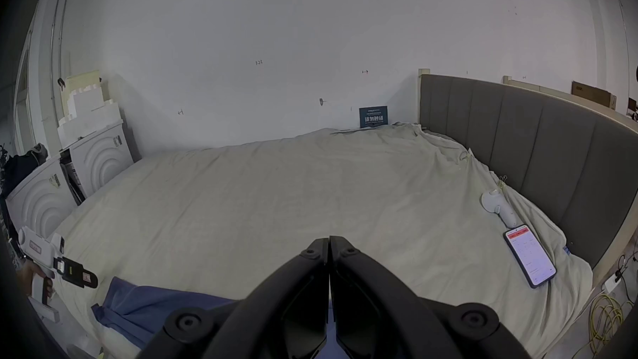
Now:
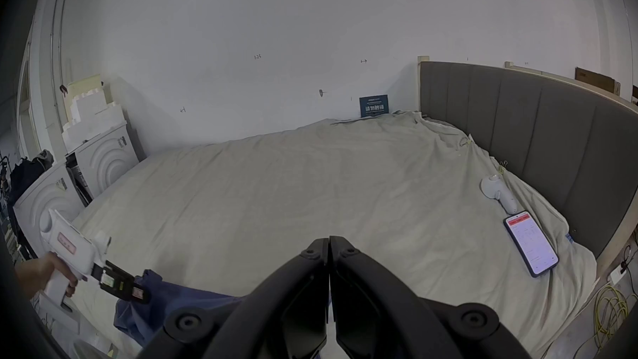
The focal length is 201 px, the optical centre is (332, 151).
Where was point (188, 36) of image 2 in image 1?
[190, 38]
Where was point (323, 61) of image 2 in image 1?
[325, 70]
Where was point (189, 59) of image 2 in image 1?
[190, 61]
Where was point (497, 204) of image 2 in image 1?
[497, 218]
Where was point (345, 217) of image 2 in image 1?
[348, 230]
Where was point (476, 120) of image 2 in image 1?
[476, 134]
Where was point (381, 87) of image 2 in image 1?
[381, 98]
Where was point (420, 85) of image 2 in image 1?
[420, 98]
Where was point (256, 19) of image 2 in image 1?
[259, 24]
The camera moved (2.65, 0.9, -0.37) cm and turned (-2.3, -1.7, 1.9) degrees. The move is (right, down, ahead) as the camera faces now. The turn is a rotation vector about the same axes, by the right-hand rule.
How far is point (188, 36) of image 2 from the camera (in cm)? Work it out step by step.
Same point in image 1: (190, 38)
Lens distortion: too large to triangulate
Depth by eye ≈ 94.8 cm
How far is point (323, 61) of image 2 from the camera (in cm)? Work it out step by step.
Same point in image 1: (325, 70)
Lens distortion: too large to triangulate
Depth by eye ≈ 108.6 cm
